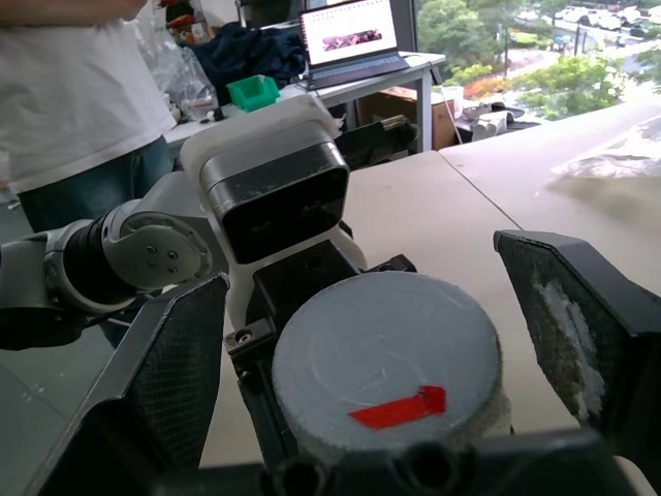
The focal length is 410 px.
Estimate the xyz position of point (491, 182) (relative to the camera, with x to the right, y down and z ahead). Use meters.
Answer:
(0.210, -0.080, 0.514)

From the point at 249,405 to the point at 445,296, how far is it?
0.073 metres

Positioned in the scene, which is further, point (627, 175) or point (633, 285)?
point (627, 175)

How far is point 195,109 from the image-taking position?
1.355 metres

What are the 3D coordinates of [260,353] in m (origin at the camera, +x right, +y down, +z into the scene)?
(-0.021, 0.035, 0.130)

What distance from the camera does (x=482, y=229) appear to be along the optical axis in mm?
444

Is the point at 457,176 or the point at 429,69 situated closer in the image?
the point at 457,176

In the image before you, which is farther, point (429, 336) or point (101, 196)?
point (101, 196)

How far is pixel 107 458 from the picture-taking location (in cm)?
6.2

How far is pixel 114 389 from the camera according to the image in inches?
2.46

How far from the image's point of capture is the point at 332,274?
138mm

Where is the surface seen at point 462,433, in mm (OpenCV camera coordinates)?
(24, 33, 70)

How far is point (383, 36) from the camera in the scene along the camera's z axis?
4.423 feet

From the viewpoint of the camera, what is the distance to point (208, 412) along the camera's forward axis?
8.2cm

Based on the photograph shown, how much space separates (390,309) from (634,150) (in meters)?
0.534

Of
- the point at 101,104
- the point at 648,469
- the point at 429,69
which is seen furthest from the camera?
the point at 429,69

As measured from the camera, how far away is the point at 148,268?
238mm

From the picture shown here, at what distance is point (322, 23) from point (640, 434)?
1532 millimetres

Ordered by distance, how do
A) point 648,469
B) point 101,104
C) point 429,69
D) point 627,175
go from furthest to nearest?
point 429,69
point 101,104
point 627,175
point 648,469

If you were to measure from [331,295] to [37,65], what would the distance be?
1.029 metres

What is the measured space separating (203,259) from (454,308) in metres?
0.175

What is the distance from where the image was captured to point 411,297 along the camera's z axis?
8.7cm

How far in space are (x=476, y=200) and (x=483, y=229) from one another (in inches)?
2.57
